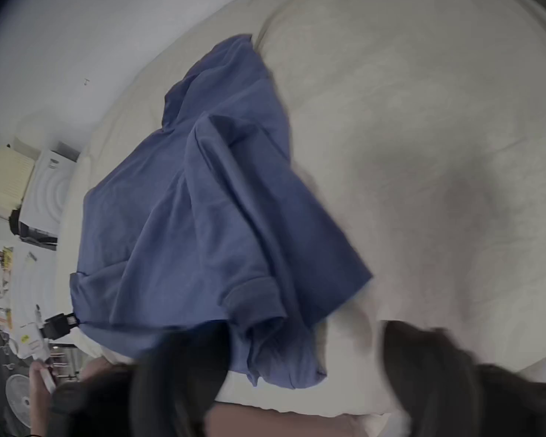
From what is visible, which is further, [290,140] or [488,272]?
[290,140]

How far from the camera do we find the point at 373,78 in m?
0.134

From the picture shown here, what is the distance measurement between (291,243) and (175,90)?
0.231 m

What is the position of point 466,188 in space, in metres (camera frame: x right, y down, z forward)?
(0.112, -0.020, 0.087)

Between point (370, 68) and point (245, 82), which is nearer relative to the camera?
point (370, 68)

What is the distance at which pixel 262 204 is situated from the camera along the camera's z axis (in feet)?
0.410

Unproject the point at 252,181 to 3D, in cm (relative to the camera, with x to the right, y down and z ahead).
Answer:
(-1.3, -2.4, 13.3)

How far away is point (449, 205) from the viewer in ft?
0.300

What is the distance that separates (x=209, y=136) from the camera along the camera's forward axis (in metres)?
0.141

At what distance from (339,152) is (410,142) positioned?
0.160ft

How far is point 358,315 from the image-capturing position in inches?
4.13

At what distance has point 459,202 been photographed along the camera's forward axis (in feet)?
0.289

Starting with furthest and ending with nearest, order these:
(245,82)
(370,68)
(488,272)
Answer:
(245,82) > (370,68) > (488,272)

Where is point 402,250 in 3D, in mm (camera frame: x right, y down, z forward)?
(71, 17, 101)

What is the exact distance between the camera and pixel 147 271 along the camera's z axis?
169 mm

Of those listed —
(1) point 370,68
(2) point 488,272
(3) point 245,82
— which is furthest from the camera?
(3) point 245,82

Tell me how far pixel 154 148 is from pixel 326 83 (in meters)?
0.198

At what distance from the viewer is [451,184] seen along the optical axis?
9.3 centimetres

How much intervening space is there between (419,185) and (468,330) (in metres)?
0.092

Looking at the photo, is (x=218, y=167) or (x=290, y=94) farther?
(x=290, y=94)

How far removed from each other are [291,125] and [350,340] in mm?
160

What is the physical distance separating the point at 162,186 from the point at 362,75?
209mm

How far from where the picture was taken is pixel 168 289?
0.154 meters
